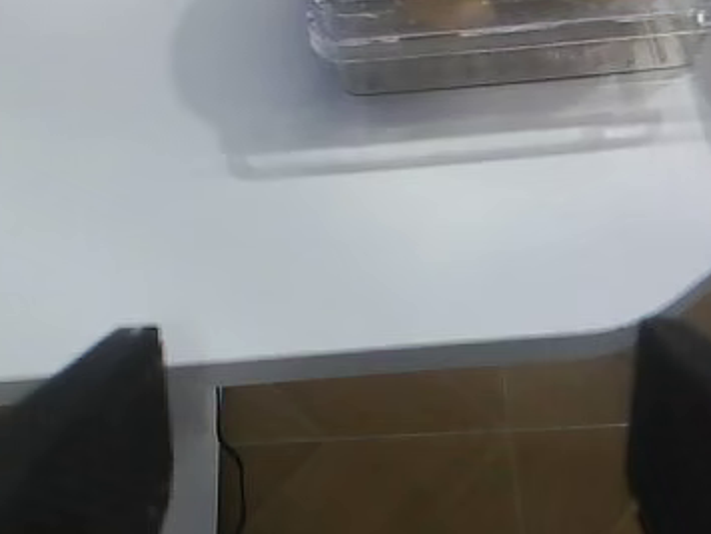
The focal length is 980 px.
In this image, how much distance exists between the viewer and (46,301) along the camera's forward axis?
0.30 meters

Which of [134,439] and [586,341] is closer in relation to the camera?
[134,439]

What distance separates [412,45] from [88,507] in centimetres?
22.5

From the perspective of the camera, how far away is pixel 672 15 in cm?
29.1

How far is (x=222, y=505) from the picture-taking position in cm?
108.5

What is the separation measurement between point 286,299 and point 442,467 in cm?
84.2

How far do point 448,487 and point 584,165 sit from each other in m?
0.82

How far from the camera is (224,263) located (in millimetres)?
302

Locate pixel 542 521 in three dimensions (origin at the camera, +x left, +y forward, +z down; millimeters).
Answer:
(-201, 1066, 271)

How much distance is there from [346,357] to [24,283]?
0.10 metres

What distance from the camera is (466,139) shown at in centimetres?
32.2

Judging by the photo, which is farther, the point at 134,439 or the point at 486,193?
the point at 486,193

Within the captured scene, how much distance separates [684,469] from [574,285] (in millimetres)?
193

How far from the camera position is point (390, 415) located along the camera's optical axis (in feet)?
3.72

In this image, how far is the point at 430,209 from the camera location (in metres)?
0.31

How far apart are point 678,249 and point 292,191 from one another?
122 mm

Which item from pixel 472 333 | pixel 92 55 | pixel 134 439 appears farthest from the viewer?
pixel 92 55

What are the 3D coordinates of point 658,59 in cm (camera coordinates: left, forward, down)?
(-10.2, 32.5, -7.0)

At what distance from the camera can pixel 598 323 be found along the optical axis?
0.936 ft

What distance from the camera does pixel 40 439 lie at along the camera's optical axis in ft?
0.30

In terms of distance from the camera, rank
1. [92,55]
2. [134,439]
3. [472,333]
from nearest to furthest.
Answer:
[134,439]
[472,333]
[92,55]

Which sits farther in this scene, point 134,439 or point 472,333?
point 472,333

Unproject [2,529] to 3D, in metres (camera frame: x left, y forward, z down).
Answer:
(0.027, 0.078, 0.020)
